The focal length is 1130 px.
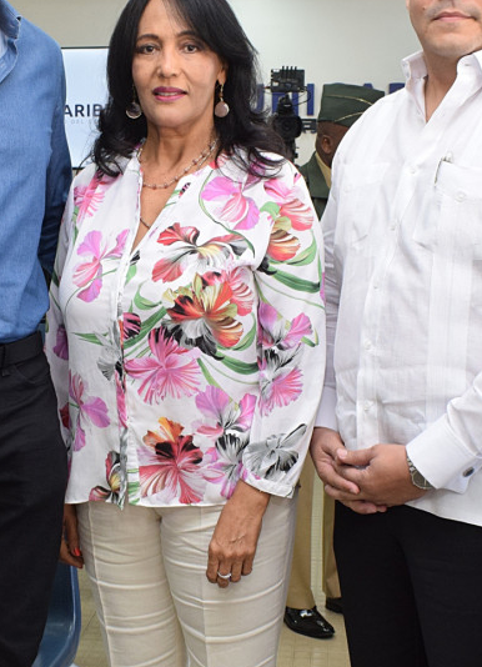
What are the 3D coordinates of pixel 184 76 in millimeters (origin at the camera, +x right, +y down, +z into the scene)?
(-93, -410, 1860)

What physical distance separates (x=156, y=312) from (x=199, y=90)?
38cm

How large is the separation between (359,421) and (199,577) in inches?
15.0

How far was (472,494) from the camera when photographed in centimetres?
169

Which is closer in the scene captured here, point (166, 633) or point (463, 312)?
point (463, 312)

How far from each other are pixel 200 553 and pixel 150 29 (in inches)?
33.9

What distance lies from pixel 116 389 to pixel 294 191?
1.40 ft

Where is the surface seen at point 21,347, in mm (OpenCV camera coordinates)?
(-364, 24, 1872)

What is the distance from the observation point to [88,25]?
8.23 meters

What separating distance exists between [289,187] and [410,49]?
21.6 ft

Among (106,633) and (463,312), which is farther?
(106,633)

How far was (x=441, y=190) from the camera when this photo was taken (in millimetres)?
1688

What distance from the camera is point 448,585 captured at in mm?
1715

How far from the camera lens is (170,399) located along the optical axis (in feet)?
5.98

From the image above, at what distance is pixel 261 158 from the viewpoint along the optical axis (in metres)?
1.88

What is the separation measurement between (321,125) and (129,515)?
2.29 m

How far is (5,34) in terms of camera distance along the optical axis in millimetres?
1914

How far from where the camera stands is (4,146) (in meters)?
1.83

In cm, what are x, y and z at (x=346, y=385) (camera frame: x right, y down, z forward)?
(17, 8, 184)

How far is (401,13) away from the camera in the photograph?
316 inches
